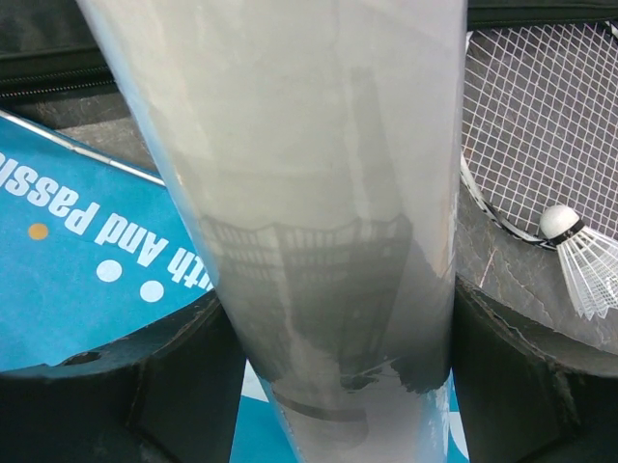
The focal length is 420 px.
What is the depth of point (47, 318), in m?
0.208
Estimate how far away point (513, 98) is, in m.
0.320
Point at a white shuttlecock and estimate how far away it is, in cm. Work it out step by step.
Position in the image: (606, 270)
Endpoints: (569, 295), (607, 237)
Size in the image = √((607 - 569)² + (295 - 237)²) = 69 px
Real size ≈ 4.9 cm
Depth = focal length × real size / size in the image = 420 × 4.9 / 69 = 29.8 cm
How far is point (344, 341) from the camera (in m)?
0.092
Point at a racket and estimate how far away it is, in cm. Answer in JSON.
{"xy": [570, 134], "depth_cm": 33.8}
